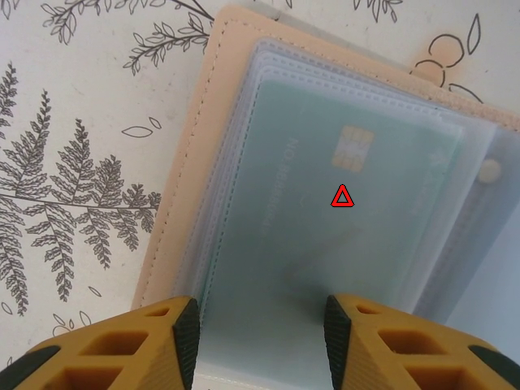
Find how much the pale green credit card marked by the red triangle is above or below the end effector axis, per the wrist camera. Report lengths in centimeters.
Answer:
Up 3.3 centimeters
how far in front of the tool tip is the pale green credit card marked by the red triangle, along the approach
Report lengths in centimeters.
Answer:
1.0 centimeters
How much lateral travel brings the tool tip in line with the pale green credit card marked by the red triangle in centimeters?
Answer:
Right 2.2 centimeters
